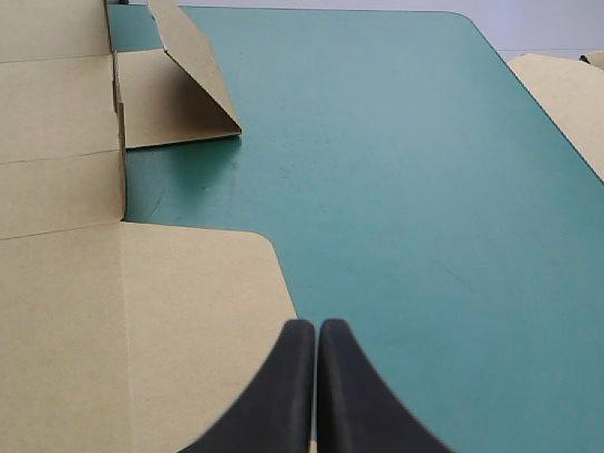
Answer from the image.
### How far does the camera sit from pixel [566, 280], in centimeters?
approx. 37.5 centimeters

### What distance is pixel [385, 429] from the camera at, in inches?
approx. 3.1 inches

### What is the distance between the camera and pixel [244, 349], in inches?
approx. 12.5 inches

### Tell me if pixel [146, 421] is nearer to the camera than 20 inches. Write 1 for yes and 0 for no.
1

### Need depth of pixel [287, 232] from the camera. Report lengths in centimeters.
approx. 39.7 centimeters

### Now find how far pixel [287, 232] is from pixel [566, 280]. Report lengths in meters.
approx. 0.195 meters

